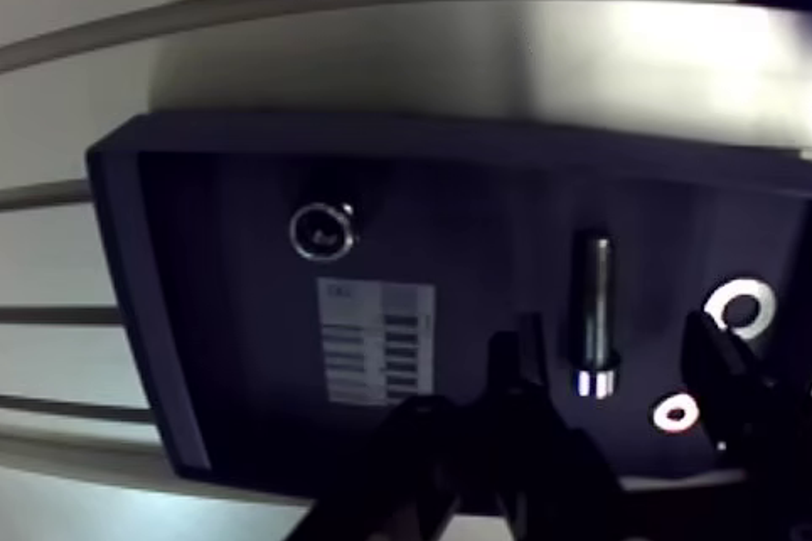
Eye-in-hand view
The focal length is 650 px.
To grasp the pale label, what opening width is needed?
[A] 0.6 centimetres
[B] 2.0 centimetres
[C] 3.6 centimetres
[D] 1.1 centimetres
Answer: C
How much distance separates the camera from the bolt?
[A] 18.1 centimetres
[B] 8.3 centimetres
[C] 3.8 centimetres
[D] 1.7 centimetres
Answer: A
I want to know how far the washer @ (x=740, y=307) is from the pale label @ (x=374, y=342).
[A] 7.1 centimetres
[B] 4.4 centimetres
[C] 11.5 centimetres
[D] 18.6 centimetres
Answer: C
